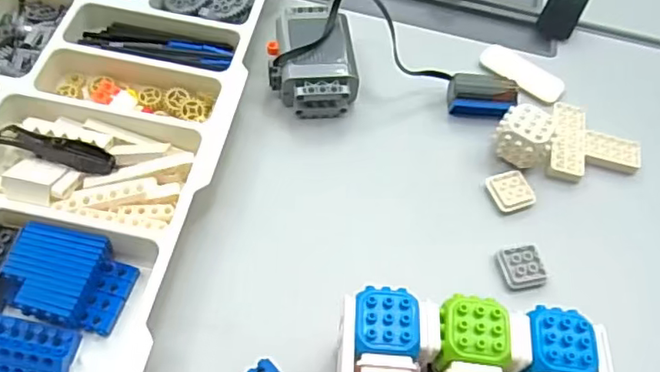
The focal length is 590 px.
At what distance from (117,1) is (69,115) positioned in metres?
0.102

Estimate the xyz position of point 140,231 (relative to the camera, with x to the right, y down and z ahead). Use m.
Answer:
(-0.111, 0.027, 0.342)

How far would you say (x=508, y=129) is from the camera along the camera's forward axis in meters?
0.395

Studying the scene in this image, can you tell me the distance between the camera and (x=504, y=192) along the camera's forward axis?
0.395 metres

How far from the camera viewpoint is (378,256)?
0.368m

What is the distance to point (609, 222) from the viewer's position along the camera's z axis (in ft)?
1.343

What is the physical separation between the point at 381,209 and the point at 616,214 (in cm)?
16.9

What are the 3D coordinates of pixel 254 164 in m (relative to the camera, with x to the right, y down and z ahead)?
(-0.052, -0.015, 0.399)

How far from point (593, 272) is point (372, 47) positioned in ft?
0.734

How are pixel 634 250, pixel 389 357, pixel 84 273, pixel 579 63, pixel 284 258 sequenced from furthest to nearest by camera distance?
pixel 579 63
pixel 634 250
pixel 284 258
pixel 84 273
pixel 389 357

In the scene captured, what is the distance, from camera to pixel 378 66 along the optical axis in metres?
0.445

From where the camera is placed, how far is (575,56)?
0.480 meters

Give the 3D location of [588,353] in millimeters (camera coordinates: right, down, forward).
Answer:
(119, 77, 273)

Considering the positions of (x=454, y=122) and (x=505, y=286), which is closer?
(x=505, y=286)

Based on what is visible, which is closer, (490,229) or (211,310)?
(211,310)

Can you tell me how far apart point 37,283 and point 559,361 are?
27.1 cm

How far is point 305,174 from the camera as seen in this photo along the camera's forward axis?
40.0cm

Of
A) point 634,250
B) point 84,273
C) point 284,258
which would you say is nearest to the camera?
point 84,273

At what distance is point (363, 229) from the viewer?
1.241ft

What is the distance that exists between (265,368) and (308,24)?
0.809 ft

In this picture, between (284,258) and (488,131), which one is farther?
(488,131)

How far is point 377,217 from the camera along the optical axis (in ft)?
1.262

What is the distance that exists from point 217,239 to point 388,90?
175mm
